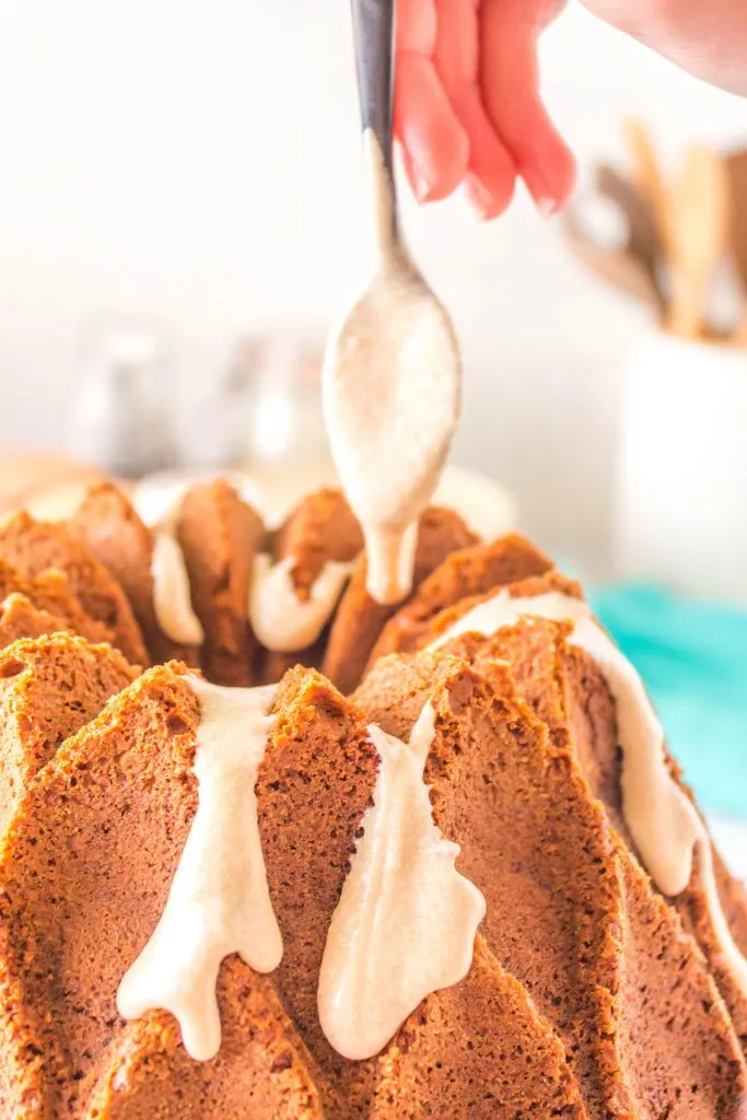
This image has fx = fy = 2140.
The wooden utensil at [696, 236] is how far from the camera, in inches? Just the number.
46.1
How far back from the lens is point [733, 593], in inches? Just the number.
49.0
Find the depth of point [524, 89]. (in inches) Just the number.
28.2
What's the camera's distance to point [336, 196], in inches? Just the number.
52.8
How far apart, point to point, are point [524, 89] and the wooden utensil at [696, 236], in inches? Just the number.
18.6
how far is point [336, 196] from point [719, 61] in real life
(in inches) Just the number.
27.3
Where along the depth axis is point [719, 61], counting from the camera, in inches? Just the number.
26.1
